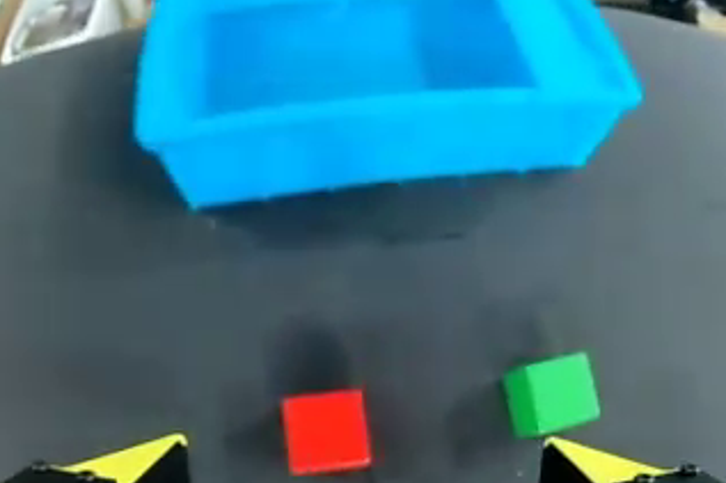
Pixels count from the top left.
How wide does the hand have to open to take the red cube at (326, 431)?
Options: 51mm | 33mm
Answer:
33mm
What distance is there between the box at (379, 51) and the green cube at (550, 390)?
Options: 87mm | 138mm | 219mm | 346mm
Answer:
219mm
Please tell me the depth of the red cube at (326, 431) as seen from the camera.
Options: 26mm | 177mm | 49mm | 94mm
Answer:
177mm
